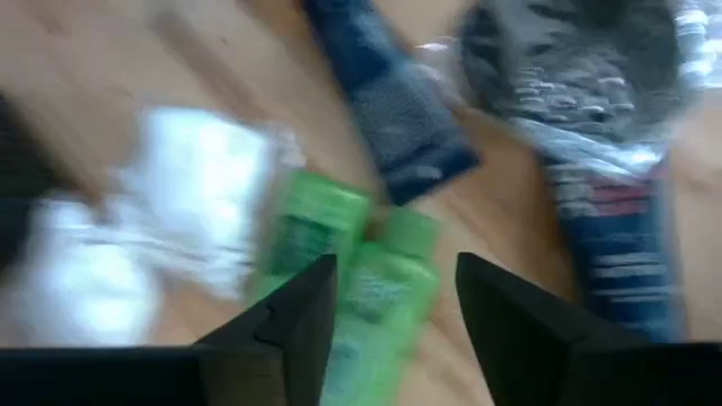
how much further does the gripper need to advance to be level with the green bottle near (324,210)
51 mm

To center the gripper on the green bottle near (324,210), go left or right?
left

